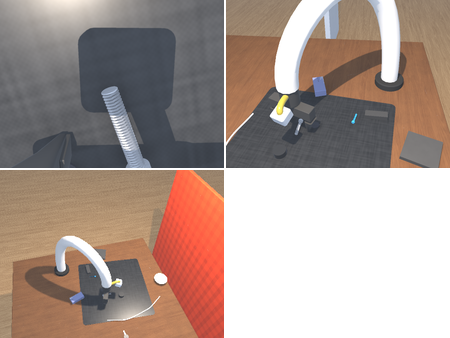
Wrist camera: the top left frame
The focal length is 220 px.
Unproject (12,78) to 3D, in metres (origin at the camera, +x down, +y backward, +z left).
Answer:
(-0.002, -0.098, 0.045)

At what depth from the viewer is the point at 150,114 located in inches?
4.29

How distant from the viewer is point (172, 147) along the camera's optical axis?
11.6 centimetres

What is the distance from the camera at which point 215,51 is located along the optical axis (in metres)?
0.102

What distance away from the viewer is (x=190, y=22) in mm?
97

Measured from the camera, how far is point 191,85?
106 millimetres

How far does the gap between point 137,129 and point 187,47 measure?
0.151ft

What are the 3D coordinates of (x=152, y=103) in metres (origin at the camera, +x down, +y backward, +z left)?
(0.010, -0.107, -0.020)

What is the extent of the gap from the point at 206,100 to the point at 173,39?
3.4 centimetres

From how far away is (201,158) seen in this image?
11.9 centimetres

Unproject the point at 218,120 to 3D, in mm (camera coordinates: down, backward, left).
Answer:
(18, -113, -53)

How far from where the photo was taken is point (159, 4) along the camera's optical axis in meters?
0.094

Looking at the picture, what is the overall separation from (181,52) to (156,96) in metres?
0.023

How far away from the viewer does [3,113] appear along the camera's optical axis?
10.3 cm

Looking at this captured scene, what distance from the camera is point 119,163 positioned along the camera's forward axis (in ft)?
0.380

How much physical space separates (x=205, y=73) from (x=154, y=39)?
0.097 ft
